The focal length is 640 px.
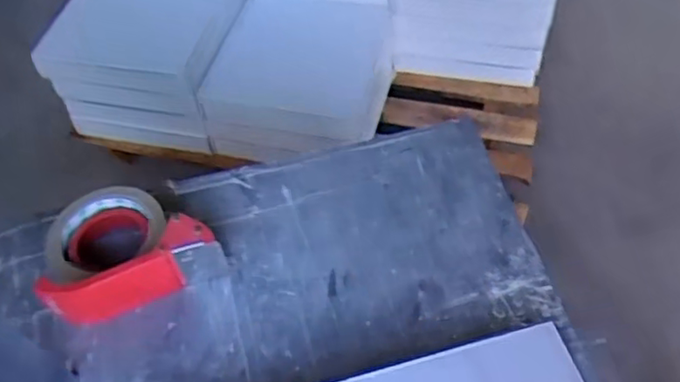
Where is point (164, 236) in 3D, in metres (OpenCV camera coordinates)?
(-0.147, 0.038, 0.540)

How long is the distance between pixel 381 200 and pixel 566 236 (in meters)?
0.922

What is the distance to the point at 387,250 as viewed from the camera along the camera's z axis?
579 mm

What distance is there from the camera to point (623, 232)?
141.5cm

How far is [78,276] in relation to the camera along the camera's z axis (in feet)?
1.748

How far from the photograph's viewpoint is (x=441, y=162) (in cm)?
62.9

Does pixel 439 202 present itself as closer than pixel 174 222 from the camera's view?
No

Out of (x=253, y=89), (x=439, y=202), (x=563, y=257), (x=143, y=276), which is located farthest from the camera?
(x=253, y=89)

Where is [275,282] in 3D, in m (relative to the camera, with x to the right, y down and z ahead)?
(-0.057, 0.080, 0.568)

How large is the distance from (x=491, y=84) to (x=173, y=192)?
993 mm

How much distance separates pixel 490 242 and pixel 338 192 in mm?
150

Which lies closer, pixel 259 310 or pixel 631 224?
pixel 259 310

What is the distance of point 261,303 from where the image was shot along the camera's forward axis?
558 millimetres

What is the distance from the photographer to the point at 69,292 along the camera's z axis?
0.516 metres

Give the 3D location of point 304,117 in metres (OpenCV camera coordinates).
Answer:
(-0.071, -0.148, 1.280)

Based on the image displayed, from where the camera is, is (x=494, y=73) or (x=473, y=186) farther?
(x=494, y=73)

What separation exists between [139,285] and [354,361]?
0.623ft

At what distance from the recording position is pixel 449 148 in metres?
0.641

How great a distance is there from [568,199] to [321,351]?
1.056 m

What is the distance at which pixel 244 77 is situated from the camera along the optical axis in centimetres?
163.9

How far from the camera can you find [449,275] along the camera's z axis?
56.1cm

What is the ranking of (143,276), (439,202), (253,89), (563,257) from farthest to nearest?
(253,89), (563,257), (439,202), (143,276)

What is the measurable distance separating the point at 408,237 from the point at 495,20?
910mm
